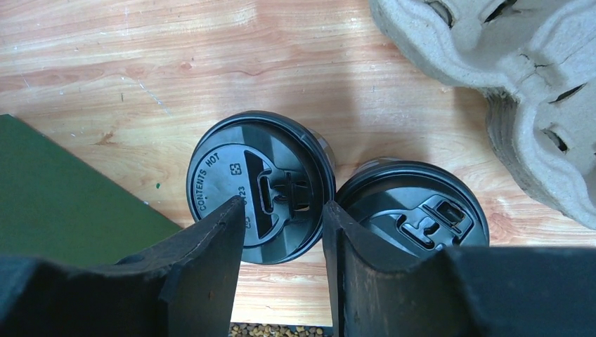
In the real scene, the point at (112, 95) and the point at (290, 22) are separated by 0.18 m, point to point.
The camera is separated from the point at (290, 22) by 0.24 m.
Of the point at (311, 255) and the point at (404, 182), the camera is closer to the point at (404, 182).
